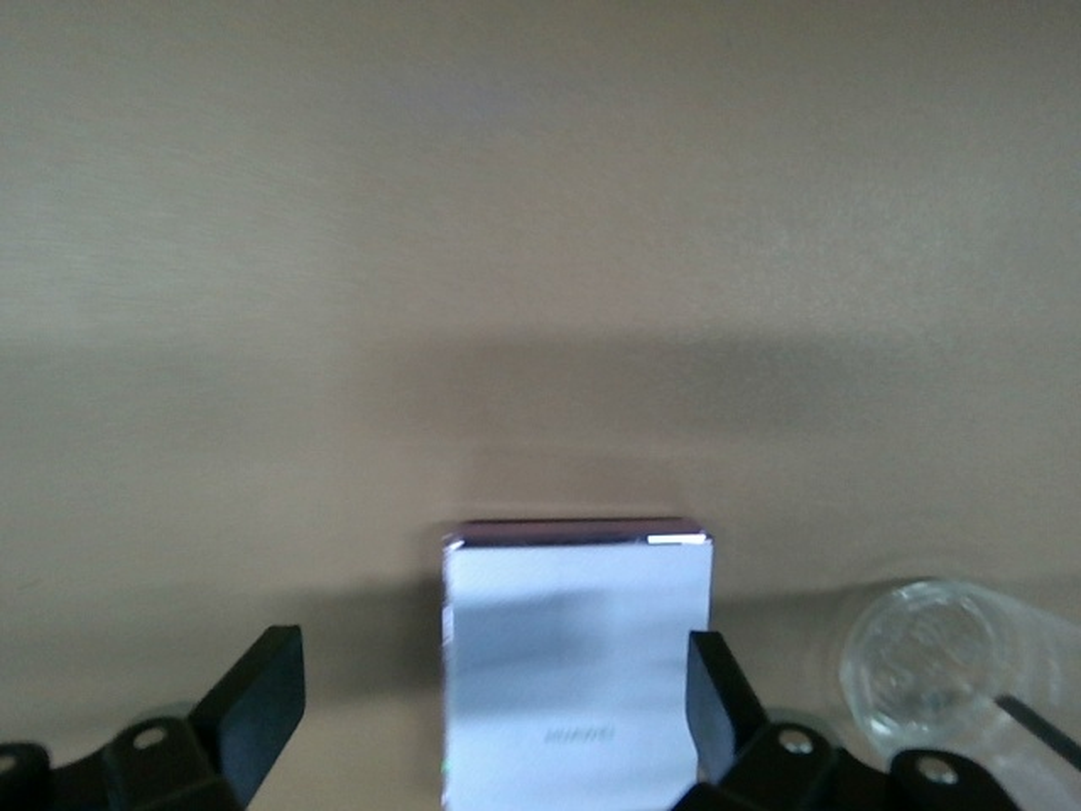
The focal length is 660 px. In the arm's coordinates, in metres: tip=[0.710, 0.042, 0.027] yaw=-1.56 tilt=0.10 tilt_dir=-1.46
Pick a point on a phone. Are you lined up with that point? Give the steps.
Phone: pixel (568, 615)
Going straight down, the gripper lands at: (498, 618)
Gap right in the image ≈ 0.019 m
Gap up in the image ≈ 0.000 m
Image right, in the arm's axes = (cos(yaw), sin(yaw)) = (cos(-1.56), sin(-1.56)) = (0.011, -1.000)
Image up, in the arm's axes = (-sin(yaw), cos(yaw)) = (1.000, 0.011)
Move = gap right × image right + gap up × image up = 0.019 × (0.011, -1.000) + 0.000 × (1.000, 0.011) = (0.000, -0.019) m
Goal = tip + move = (0.710, 0.042) + (0.000, -0.019) = (0.710, 0.023) m
Distance to move = √(0.000² + (-0.019)²) = 0.019 m
Lined up (within 0.02 m)? 0.019 < 0.02, so yes
